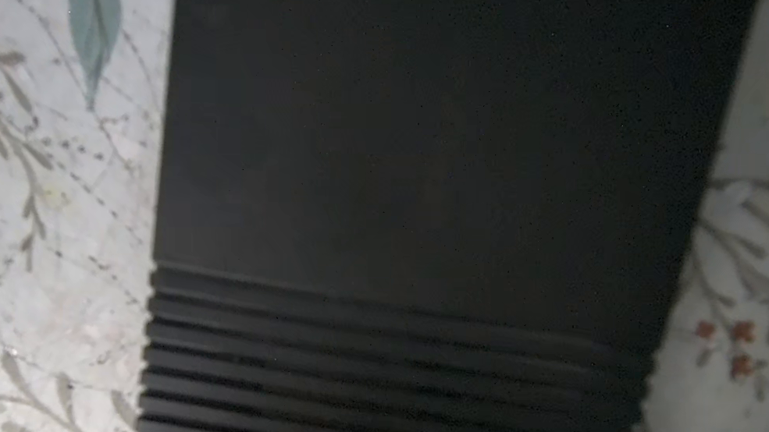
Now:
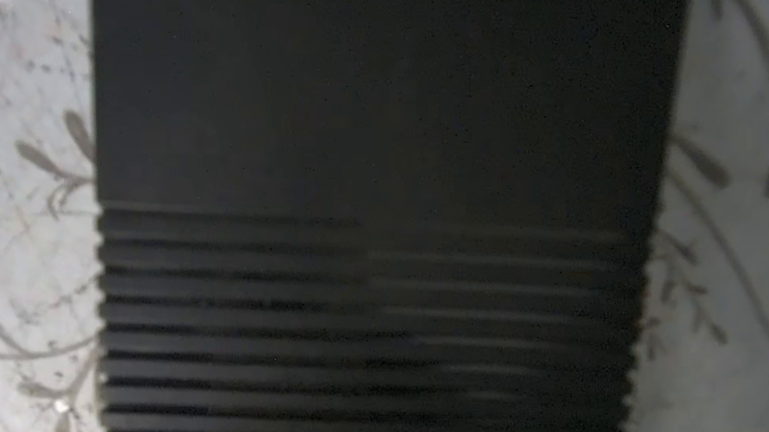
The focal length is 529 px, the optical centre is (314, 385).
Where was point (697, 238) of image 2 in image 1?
out of view
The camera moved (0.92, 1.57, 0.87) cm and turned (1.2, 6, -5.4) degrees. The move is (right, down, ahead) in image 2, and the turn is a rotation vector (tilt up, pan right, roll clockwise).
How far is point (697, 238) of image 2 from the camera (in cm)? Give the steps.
Match in image 1: out of view, so can't triangulate
Depth by eye ≈ 8.9 cm
